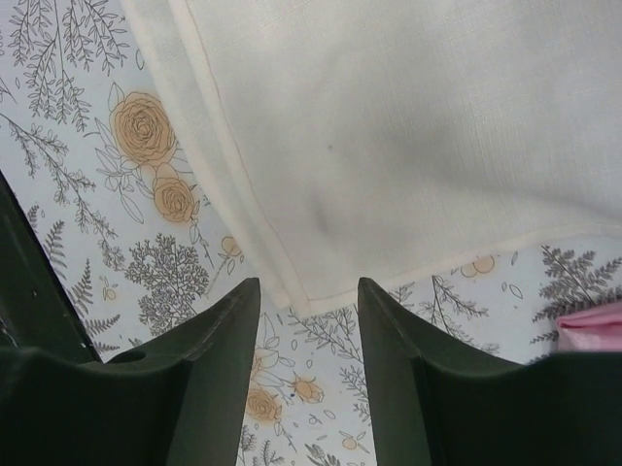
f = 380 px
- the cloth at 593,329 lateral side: right
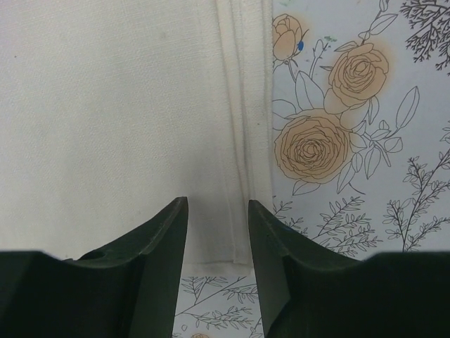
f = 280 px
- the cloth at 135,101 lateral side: left
